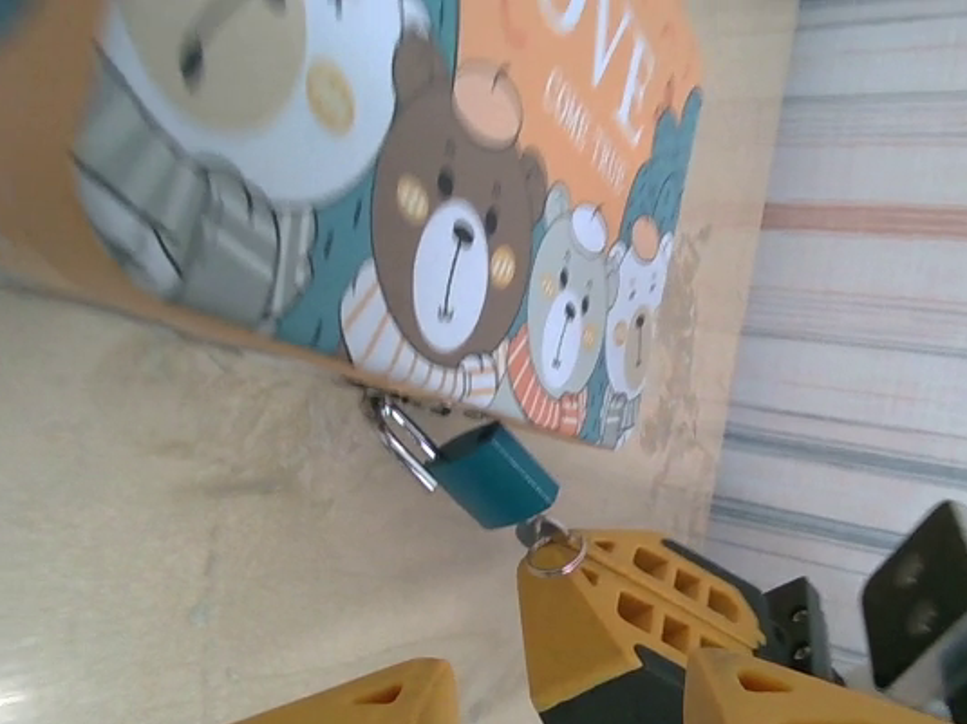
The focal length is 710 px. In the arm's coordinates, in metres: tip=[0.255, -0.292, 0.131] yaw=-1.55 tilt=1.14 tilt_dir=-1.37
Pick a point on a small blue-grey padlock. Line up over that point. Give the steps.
Small blue-grey padlock: pixel (483, 468)
Where the gripper would land: (49, 523)
Gap right in the picture ≈ 0.062 m
Gap up in the picture ≈ 0.002 m
Picture right, in the arm's axes = (cos(yaw), sin(yaw)) = (cos(-1.55), sin(-1.55)) = (0.021, -1.000)
Picture up, in the arm's axes = (-sin(yaw), cos(yaw)) = (1.000, 0.021)
Move = gap right × picture right + gap up × picture up = 0.062 × (0.021, -1.000) + 0.002 × (1.000, 0.021) = (0.003, -0.062) m
Target = tip + move = (0.255, -0.292) + (0.003, -0.062) = (0.258, -0.354) m
Distance to move = √(0.003² + (-0.062)²) = 0.062 m
Lined up before the move (within 0.02 m)? 0.062 ≥ 0.02, so no
